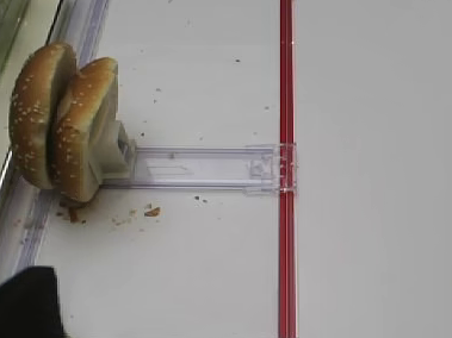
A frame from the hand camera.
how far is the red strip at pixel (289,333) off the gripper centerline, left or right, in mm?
16 mm to the right
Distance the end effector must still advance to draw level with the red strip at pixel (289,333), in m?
Around 0.176 m
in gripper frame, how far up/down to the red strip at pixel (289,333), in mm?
148 mm down
